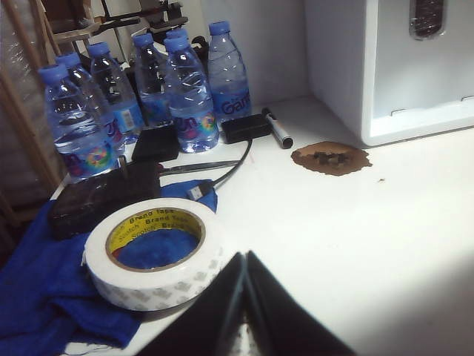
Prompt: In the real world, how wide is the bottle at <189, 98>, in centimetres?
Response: 6.0

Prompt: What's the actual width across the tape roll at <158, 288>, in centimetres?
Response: 11.0

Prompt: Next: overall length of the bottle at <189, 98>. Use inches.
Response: 6.4

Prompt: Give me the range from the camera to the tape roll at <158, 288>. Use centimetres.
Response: 25.3

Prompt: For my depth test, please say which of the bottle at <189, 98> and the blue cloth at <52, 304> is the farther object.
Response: bottle

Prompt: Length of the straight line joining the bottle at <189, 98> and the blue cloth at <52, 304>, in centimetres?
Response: 30.9

